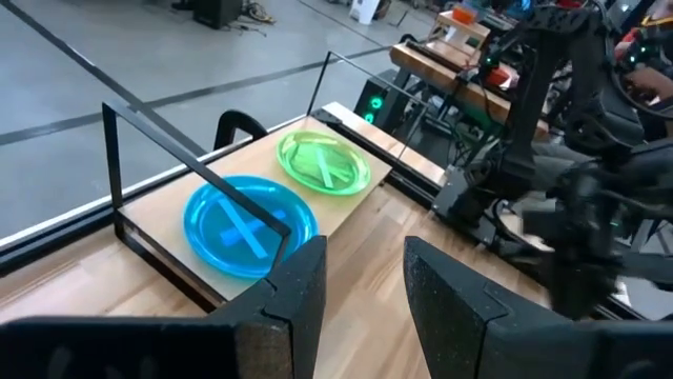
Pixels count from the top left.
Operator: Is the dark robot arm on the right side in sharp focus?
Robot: No, its lower part at the right looks blurry.
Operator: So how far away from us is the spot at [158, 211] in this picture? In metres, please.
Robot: approx. 0.39m
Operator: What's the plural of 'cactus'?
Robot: Cacti or cactuses
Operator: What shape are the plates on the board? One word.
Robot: Round
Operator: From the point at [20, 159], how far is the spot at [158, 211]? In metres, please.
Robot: approx. 1.56m
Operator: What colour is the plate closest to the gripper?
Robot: The closest plate is blue.
